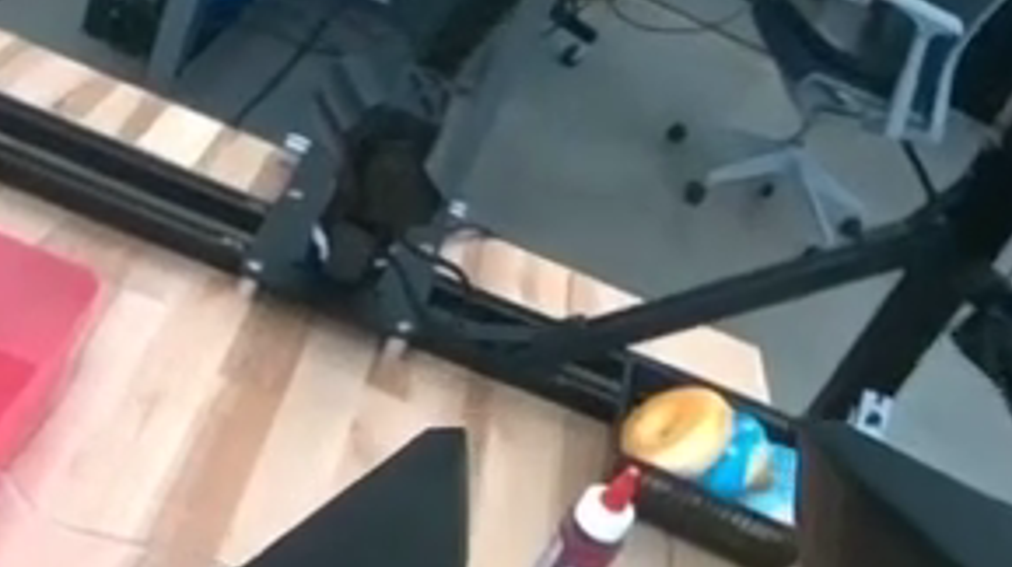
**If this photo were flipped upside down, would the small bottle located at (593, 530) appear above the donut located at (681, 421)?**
yes

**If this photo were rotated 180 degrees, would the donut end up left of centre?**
yes

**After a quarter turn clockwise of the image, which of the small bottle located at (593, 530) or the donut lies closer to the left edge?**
the small bottle

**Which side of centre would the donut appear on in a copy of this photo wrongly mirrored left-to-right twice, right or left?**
right

